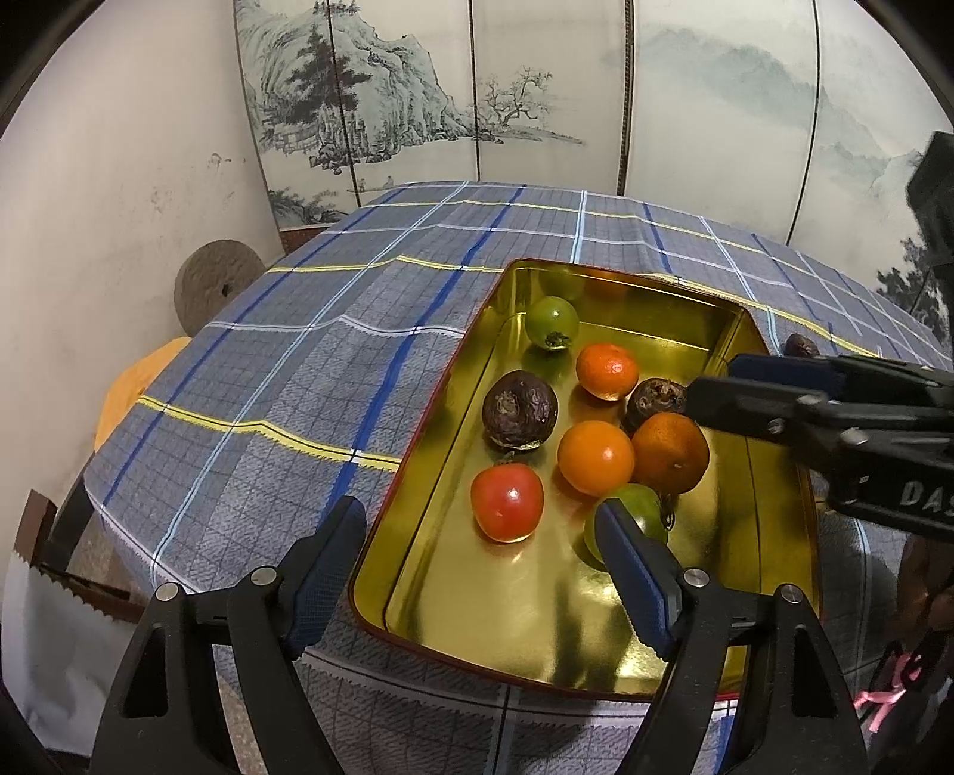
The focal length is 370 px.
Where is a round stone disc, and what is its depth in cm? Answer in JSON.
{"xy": [215, 287], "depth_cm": 114.8}
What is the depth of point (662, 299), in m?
0.227
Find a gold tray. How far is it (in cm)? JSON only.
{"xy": [537, 615], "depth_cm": 13.6}
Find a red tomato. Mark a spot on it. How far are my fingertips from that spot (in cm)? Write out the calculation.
Where the fingertips would meet: at (477, 499), depth ≈ 13.1 cm
Red tomato: at (507, 501), depth ≈ 14.5 cm
Forward = object depth - fingertip depth = 14.5 - 13.1 = 1.4 cm
Right of the fingertips ≈ 1.2 cm
Down from the fingertips ≈ 0.5 cm
Total distance = √(forward² + right² + down²) = √(1.4² + 1.2² + 0.5²) = 1.9 cm
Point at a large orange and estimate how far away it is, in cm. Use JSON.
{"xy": [670, 452], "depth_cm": 15.0}
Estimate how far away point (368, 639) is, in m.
0.128
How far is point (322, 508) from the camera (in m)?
0.174
